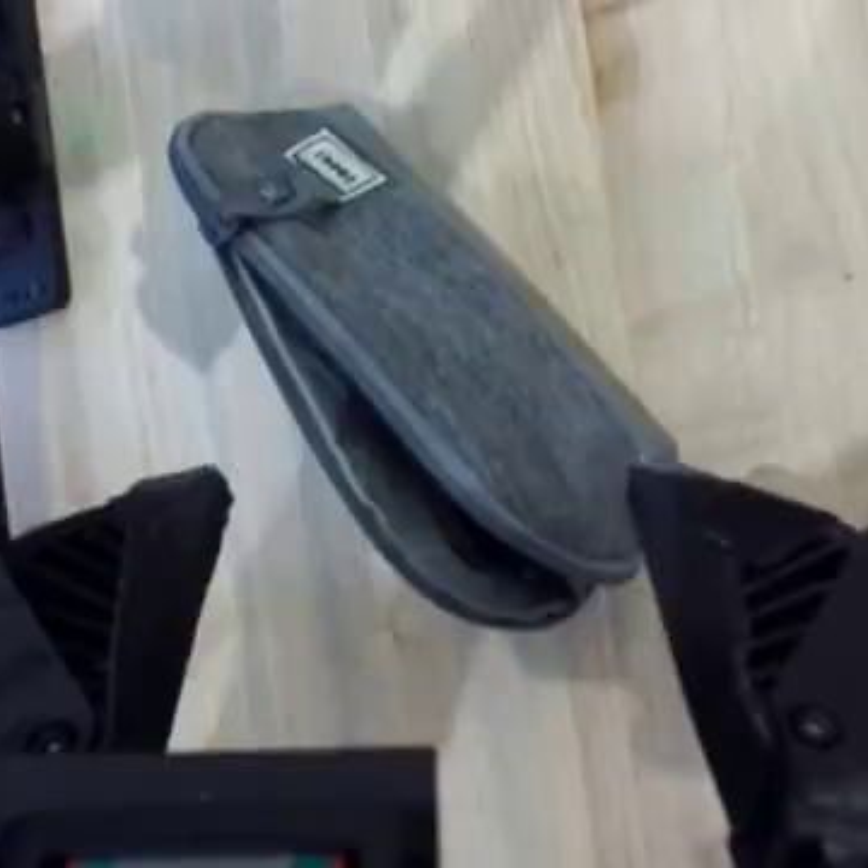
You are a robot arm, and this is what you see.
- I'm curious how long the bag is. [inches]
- 8.6 inches
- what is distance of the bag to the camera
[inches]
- 11.0 inches
